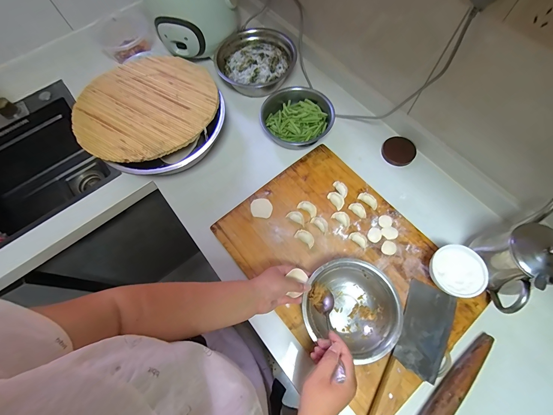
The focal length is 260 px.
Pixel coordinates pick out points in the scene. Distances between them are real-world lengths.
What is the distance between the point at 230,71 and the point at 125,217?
52.6 cm

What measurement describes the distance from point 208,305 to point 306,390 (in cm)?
17.7

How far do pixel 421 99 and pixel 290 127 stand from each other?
32.5 cm

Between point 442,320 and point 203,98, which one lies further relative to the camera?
point 203,98

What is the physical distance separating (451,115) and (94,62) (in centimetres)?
112.0

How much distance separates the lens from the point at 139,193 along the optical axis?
2.245 feet

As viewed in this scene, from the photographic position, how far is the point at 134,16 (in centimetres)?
89.3

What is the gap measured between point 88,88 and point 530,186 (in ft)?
3.459

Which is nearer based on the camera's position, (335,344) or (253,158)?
(335,344)

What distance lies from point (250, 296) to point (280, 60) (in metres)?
0.658

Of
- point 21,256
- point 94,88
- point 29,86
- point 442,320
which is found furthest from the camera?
point 29,86

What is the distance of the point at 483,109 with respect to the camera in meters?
0.587

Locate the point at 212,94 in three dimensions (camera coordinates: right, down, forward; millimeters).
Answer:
(-157, -278, 646)

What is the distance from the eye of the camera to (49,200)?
938 millimetres

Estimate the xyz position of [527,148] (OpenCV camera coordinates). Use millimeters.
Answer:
(527, -125, 552)

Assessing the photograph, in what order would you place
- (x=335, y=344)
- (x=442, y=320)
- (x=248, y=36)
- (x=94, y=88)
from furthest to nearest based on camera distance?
1. (x=248, y=36)
2. (x=94, y=88)
3. (x=442, y=320)
4. (x=335, y=344)

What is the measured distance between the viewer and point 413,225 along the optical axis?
1.953 feet

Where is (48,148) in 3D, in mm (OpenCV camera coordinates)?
(-767, -197, 883)

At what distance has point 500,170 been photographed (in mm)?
585

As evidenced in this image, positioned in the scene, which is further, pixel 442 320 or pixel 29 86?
pixel 29 86

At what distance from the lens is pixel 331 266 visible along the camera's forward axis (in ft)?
1.663

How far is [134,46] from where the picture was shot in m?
0.821

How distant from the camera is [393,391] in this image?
45.9 centimetres
